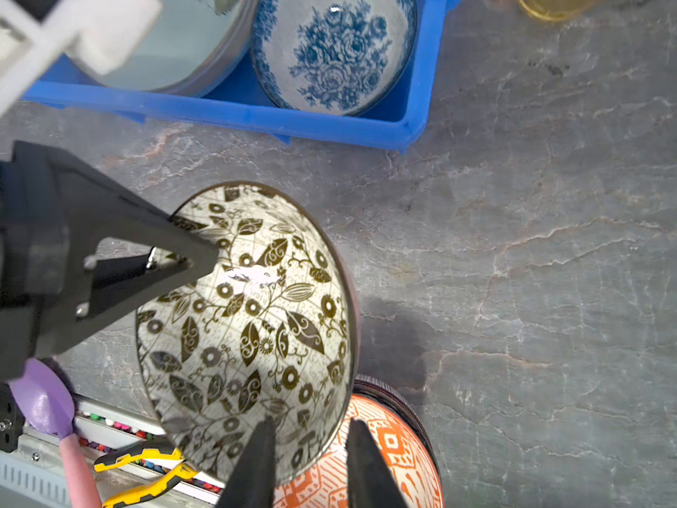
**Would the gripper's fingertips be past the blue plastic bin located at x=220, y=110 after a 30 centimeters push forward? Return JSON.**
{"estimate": true}

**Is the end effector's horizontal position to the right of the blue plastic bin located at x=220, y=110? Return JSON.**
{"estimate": true}

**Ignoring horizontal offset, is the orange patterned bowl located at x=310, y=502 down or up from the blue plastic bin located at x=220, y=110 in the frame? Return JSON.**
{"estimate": "down"}

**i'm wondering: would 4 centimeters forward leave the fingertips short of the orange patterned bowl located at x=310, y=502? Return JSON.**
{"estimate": true}

